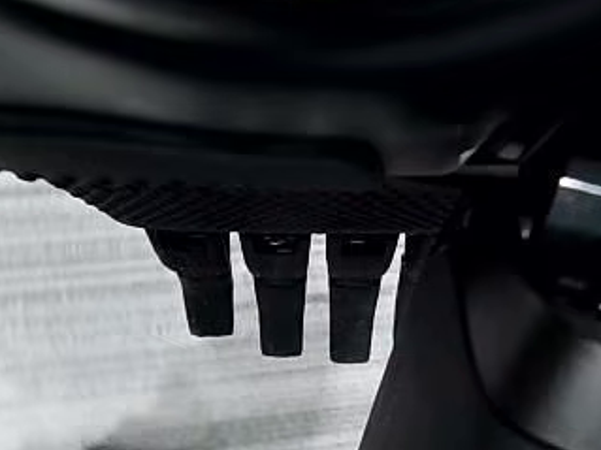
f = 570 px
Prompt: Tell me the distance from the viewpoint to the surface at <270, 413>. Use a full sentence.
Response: The range from the camera to the surface at <270, 413> is 53.5 centimetres.

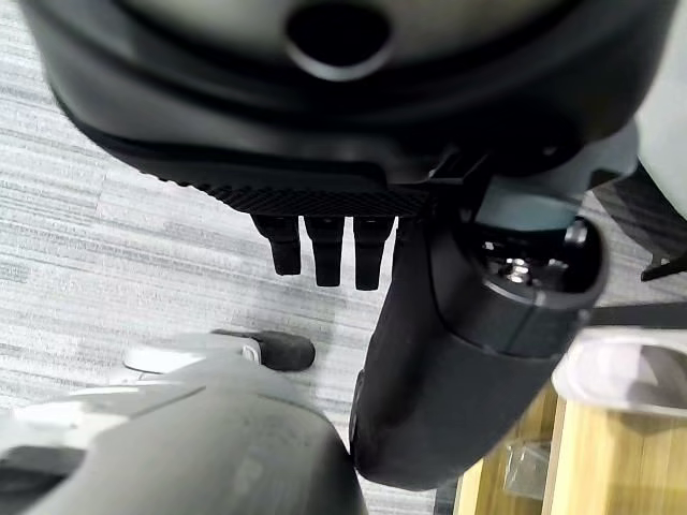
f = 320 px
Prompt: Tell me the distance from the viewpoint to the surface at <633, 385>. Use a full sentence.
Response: The range from the camera to the surface at <633, 385> is 34.8 centimetres.

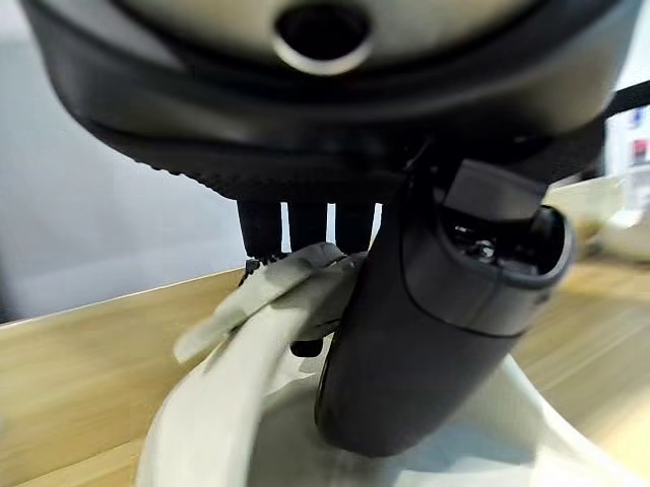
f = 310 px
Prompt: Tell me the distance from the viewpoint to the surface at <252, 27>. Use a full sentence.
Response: The range from the camera to the surface at <252, 27> is 4.0 centimetres.

